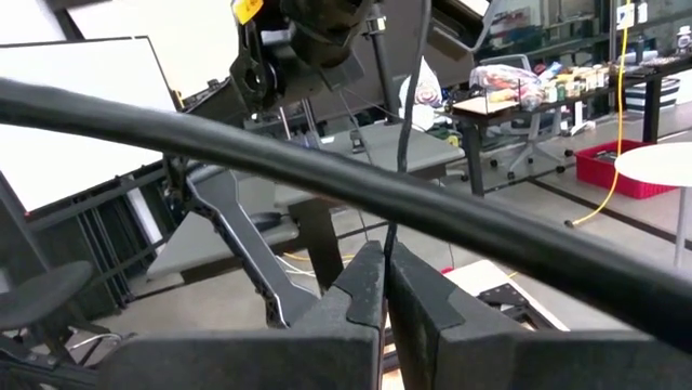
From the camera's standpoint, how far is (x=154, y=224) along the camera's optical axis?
2937 mm

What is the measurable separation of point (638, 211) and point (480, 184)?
0.935 metres

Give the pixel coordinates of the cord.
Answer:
(406, 132)

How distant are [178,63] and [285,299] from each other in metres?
2.842

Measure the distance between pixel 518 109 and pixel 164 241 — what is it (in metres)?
2.846

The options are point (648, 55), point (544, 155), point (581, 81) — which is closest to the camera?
point (581, 81)

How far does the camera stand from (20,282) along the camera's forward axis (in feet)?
6.572

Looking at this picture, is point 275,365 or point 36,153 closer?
point 275,365

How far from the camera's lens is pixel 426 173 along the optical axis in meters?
0.820

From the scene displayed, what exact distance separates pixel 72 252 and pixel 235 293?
1037mm

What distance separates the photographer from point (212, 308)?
224.3cm

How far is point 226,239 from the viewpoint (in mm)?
485

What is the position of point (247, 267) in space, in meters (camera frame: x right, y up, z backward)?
(-0.147, -0.099, -0.486)

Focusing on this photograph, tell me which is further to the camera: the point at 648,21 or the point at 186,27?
the point at 648,21

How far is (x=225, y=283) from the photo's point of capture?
2484mm

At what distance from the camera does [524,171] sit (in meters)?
3.030

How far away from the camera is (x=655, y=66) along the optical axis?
6.659 feet

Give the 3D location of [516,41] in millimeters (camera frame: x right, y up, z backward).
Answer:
(1633, 1538, -3466)
